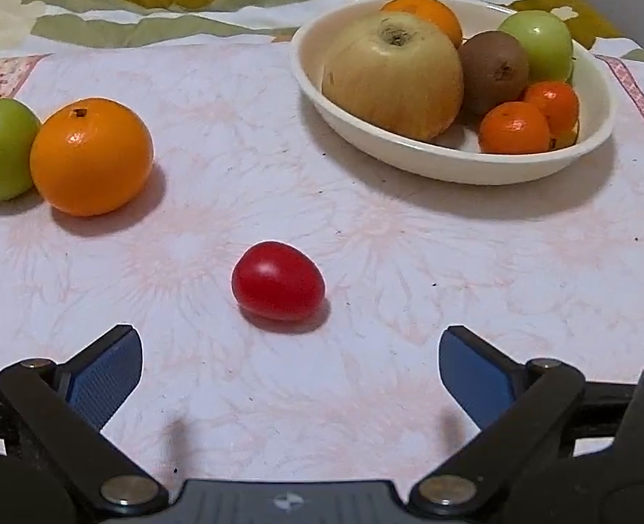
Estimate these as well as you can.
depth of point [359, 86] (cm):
24.7
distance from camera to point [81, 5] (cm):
82.0
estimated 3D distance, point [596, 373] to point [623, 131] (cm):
18.9
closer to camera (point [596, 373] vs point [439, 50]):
point [596, 373]
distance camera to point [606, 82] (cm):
28.4
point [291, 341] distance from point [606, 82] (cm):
24.3
